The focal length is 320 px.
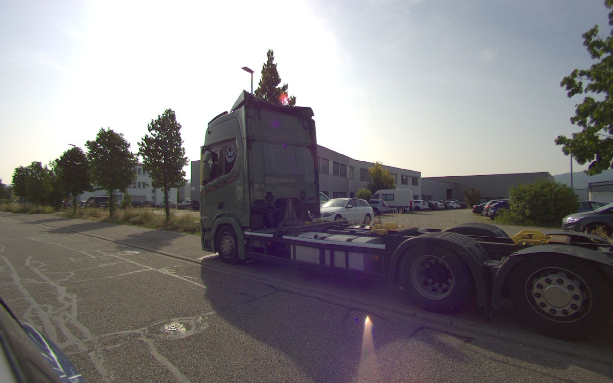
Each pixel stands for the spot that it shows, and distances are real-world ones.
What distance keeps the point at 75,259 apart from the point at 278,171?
225 inches

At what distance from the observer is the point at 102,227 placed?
1724 centimetres

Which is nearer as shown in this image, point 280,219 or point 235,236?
point 235,236

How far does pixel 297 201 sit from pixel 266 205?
3.93 ft

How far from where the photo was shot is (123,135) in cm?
2192

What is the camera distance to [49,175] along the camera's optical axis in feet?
147

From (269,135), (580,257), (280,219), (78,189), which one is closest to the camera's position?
(580,257)

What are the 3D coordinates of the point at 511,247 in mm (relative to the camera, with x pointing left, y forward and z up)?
(-2916, 4423, -768)

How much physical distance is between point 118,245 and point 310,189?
7323 millimetres

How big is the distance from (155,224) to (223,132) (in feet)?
36.1

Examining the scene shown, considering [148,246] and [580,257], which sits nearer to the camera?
[580,257]

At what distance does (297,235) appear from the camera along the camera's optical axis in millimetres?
6220

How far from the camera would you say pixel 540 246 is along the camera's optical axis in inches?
162

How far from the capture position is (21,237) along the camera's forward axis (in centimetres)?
1282

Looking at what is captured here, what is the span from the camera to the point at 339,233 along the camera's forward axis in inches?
248

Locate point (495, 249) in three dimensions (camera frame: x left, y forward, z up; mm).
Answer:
(-2760, 4549, -815)

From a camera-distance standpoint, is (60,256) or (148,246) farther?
(148,246)

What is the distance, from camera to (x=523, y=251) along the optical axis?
13.7 ft

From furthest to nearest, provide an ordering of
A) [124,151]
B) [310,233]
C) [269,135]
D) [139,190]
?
[139,190], [124,151], [269,135], [310,233]

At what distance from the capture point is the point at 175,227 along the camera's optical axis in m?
15.5

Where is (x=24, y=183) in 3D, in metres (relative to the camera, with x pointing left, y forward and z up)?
(36.79, 42.21, 0.91)

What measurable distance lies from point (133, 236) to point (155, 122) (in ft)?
20.7

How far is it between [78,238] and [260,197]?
10119 mm
